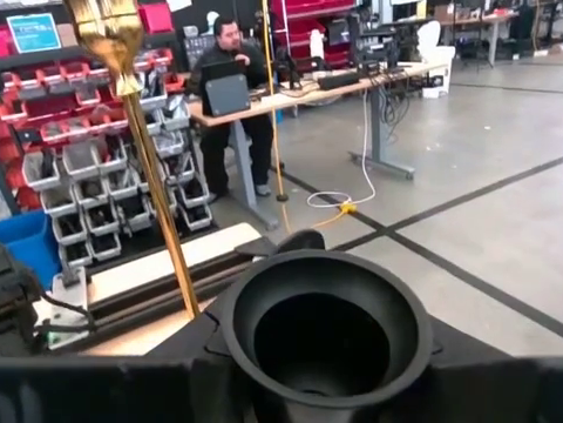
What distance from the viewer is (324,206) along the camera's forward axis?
8.686 feet

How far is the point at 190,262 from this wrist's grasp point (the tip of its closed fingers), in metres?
0.55

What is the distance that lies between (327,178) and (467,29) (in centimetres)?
417.5

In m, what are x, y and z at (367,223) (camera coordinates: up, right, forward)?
(-0.076, 0.524, 2.358)

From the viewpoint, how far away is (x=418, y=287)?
70.21 inches

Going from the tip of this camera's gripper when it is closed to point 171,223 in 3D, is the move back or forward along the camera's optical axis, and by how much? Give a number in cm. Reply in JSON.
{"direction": "forward", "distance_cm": 5.9}

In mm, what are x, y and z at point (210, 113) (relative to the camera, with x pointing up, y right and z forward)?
(550, -401, 2109)

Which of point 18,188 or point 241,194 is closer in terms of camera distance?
point 18,188

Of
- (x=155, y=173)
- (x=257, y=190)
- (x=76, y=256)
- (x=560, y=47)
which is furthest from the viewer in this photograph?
(x=560, y=47)

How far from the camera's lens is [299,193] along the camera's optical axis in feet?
9.50

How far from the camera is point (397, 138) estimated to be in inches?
145.59

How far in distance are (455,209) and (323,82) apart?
1.14m

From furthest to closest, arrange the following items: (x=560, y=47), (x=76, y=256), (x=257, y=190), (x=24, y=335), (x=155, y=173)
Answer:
(x=560, y=47) → (x=257, y=190) → (x=76, y=256) → (x=24, y=335) → (x=155, y=173)

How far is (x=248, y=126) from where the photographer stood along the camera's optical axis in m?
2.61

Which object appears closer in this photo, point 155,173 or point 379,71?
point 155,173

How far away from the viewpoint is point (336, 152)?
358.3 centimetres

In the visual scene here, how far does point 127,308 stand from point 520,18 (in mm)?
6913

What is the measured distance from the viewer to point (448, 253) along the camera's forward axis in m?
1.99

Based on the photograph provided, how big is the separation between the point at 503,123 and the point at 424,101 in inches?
49.35

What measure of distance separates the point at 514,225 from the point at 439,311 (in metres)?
0.87

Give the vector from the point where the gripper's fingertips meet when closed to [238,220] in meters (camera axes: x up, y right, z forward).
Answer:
(-0.041, -0.302, 2.482)

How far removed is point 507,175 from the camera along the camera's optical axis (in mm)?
2689

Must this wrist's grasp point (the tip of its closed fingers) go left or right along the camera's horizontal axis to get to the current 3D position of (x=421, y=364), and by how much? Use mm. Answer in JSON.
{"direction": "right", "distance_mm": 17}

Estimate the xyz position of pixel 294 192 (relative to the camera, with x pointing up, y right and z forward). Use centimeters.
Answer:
(14.9, 9.8, 293.1)

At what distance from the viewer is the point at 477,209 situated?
2344 mm

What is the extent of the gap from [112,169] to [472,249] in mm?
1926

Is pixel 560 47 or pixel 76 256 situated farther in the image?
pixel 560 47
